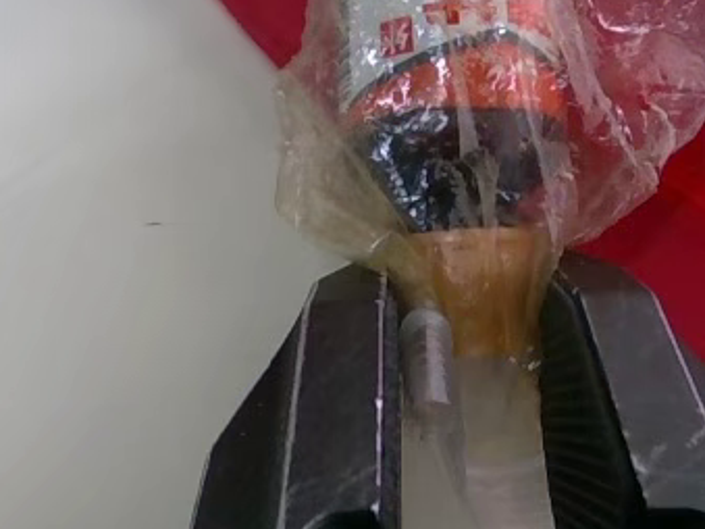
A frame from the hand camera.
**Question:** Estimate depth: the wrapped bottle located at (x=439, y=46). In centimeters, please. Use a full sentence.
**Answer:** The wrapped bottle located at (x=439, y=46) sits 8.7 cm from the camera.

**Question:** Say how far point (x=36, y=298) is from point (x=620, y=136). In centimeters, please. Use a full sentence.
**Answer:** Point (x=36, y=298) and point (x=620, y=136) sit about 7.6 cm from each other.

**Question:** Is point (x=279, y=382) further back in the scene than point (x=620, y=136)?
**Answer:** No.

